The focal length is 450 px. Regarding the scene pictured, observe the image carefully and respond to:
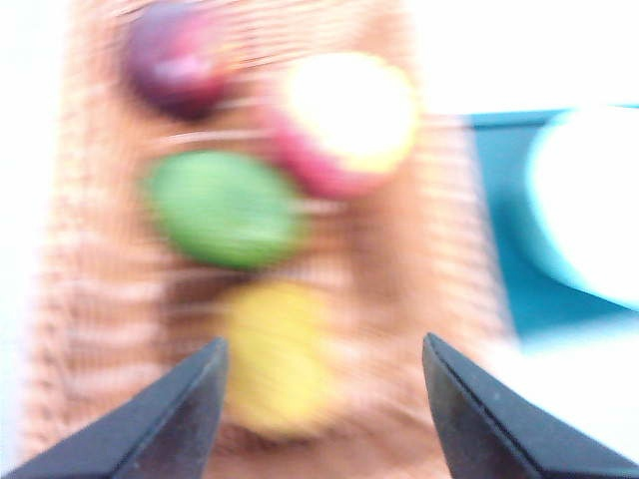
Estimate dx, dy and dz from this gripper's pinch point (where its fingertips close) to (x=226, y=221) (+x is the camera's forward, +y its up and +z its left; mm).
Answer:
(98, 39, 50)

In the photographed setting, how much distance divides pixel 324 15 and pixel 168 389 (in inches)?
10.62

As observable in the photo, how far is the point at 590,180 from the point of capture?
1.042 ft

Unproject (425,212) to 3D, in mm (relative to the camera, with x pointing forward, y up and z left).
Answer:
(238, 15, -52)

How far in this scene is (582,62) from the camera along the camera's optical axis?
0.372 metres

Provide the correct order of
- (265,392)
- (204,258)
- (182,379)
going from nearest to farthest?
(182,379), (265,392), (204,258)

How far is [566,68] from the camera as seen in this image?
367mm

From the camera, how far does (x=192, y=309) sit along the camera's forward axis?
251mm

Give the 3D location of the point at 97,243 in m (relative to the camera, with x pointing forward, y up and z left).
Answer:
(0.229, -0.002, 0.115)

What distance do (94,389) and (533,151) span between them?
31.6 centimetres

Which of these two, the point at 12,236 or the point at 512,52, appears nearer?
the point at 12,236

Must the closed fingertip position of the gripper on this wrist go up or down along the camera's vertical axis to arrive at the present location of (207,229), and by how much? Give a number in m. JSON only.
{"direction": "up", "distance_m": 0.035}

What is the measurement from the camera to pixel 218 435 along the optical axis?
23.5 centimetres

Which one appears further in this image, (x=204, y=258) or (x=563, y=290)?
(x=563, y=290)

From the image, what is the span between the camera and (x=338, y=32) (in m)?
0.302

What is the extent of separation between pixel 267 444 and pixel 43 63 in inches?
10.95

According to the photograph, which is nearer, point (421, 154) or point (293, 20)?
point (421, 154)

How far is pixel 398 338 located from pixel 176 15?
210mm

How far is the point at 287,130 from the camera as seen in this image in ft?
0.743

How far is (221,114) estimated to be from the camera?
292mm

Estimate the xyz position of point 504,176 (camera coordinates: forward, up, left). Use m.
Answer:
(0.322, 0.045, -0.126)

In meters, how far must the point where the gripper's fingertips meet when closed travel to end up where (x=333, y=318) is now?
0.142

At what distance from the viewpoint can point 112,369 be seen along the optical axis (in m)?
0.225

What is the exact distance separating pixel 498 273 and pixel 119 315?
0.751 ft

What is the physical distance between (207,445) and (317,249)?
175 mm

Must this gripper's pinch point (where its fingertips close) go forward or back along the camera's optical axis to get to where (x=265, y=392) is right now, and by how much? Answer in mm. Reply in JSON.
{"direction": "forward", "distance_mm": 82}

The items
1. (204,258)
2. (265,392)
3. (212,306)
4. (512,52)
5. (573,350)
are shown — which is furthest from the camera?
(512,52)
